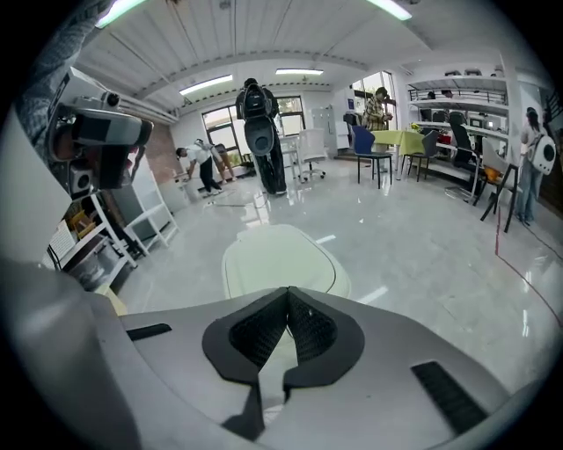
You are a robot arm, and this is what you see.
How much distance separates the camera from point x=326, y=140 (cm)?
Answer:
406.1 cm
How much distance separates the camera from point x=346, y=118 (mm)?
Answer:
3846 mm
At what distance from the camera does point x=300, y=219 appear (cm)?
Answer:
120.2 cm
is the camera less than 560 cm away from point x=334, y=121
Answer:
Yes
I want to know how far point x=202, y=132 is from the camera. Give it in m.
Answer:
3.488 m
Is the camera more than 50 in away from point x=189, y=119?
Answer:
Yes
